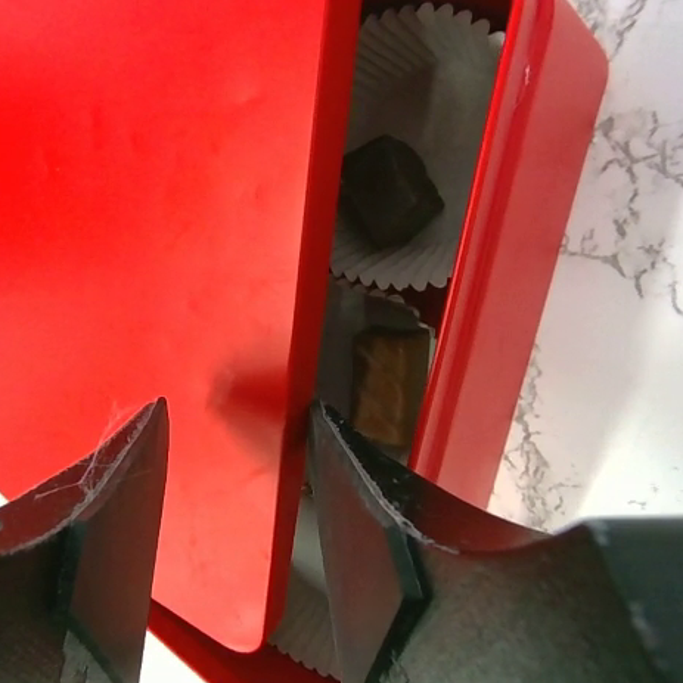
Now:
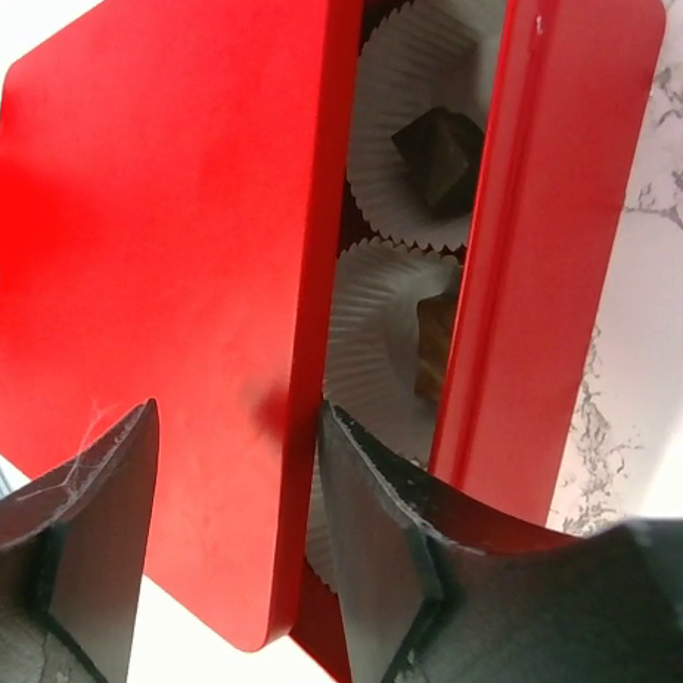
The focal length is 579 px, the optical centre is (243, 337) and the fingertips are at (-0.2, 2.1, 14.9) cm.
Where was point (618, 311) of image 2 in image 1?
[557, 353]
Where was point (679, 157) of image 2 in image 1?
[620, 205]
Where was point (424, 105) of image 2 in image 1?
[362, 127]
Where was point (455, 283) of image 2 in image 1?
[407, 318]
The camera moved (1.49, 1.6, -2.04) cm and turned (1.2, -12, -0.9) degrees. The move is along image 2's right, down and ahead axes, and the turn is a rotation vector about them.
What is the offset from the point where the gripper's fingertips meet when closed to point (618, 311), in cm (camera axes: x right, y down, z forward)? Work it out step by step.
Same point in image 1: (557, 353)
Lens distortion: small
With the camera's turn undone = (557, 353) rotated by (-1.2, 12, 0.9) degrees = (737, 375)
Parallax in x = 737 − 618 = 119 px
Pixels from centre = 737 − 243 = 494 px
Depth = (focal length × move right − pixels from centre × move ahead) / parallax = (579 × 1.49 − 494 × (-2.04)) / 119 = (862.71 − (-1007.76)) / 119 = 1870.47 / 119 = 15.7 cm
Right of the camera = (x − centre x) × depth / focal length = (618 − 243) × 15.7 / 579 = 10.2 cm
Down from the camera = (y − centre y) × depth / focal length = (311 − 337) × 15.7 / 579 = -0.7 cm
Offset = (right, down, depth) − fingertips = (10.2, -0.7, 15.7) − (-0.2, 2.1, 14.9) = (10.4, -2.8, 0.8) cm
Would the fingertips close on that exact spot? no
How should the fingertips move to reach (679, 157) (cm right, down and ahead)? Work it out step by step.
Same point in image 1: (620, 205)
Lens distortion: small
With the camera's turn undone = (620, 205) rotated by (-1.2, 12, 0.9) degrees = (823, 202)
Parallax in x = 823 − 679 = 144 px
Pixels from centre = 823 − 243 = 580 px
Depth = (focal length × move right − pixels from centre × move ahead) / parallax = (579 × 1.49 − 580 × (-2.04)) / 144 = (862.71 − (-1183.2)) / 144 = 2045.91 / 144 = 14.2 cm
Right of the camera = (x − centre x) × depth / focal length = (679 − 243) × 14.2 / 579 = 10.7 cm
Down from the camera = (y − centre y) × depth / focal length = (157 − 337) × 14.2 / 579 = -4.4 cm
Offset = (right, down, depth) − fingertips = (10.7, -4.4, 14.2) − (-0.2, 2.1, 14.9) = (10.9, -6.5, -0.7) cm
Would the fingertips close on that exact spot? no
